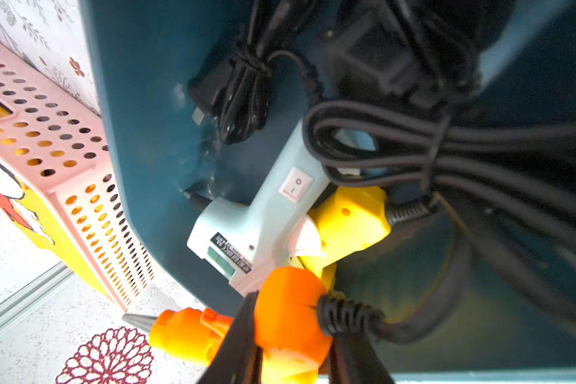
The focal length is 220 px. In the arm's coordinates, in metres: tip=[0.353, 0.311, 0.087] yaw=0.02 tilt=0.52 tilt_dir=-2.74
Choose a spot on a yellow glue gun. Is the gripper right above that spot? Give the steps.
Yellow glue gun: pixel (350, 222)
Where the gripper would land: (329, 239)
Gap right in the picture ≈ 0.008 m
Gap up in the picture ≈ 0.013 m
Picture right, in the arm's axes = (cos(yaw), sin(yaw)) = (cos(0.02), sin(0.02)) = (1.000, 0.020)
Picture up, in the arm's axes = (-sin(yaw), cos(yaw)) = (-0.020, 1.000)
Move = gap right × picture right + gap up × picture up = 0.008 × (1.000, 0.020) + 0.013 × (-0.020, 1.000) = (0.008, 0.013) m
Goal = tip + move = (0.353, 0.311) + (0.008, 0.013) = (0.361, 0.324) m
Distance to move = √(0.008² + 0.013²) = 0.015 m
Lined up (within 0.02 m)? 0.015 < 0.02, so yes
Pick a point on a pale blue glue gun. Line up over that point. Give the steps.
Pale blue glue gun: pixel (253, 232)
Where the gripper would land: (329, 239)
Gap right in the picture ≈ -0.035 m
Gap up in the picture ≈ 0.007 m
Picture right, in the arm's axes = (cos(yaw), sin(yaw)) = (cos(0.02), sin(0.02)) = (1.000, 0.020)
Picture up, in the arm's axes = (-sin(yaw), cos(yaw)) = (-0.020, 1.000)
Move = gap right × picture right + gap up × picture up = -0.035 × (1.000, 0.020) + 0.007 × (-0.020, 1.000) = (-0.035, 0.006) m
Goal = tip + move = (0.353, 0.311) + (-0.035, 0.006) = (0.318, 0.317) m
Distance to move = √((-0.035)² + 0.006²) = 0.036 m
Lined up to begin with (within 0.02 m)? 0.036 ≥ 0.02, so no
